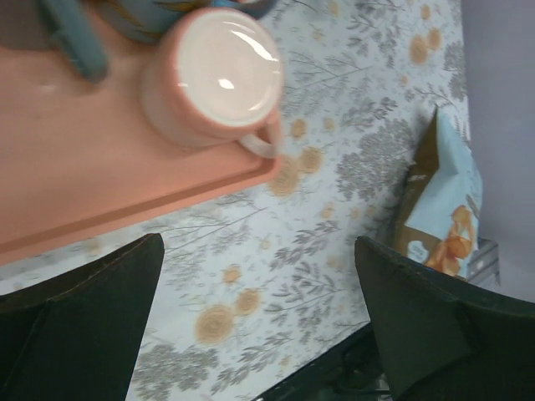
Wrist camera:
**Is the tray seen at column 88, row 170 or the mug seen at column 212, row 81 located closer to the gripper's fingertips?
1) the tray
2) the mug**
2

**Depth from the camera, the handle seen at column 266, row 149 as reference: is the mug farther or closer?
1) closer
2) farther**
1

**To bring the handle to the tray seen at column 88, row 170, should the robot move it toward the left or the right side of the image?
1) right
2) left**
2

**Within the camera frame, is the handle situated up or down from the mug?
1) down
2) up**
1

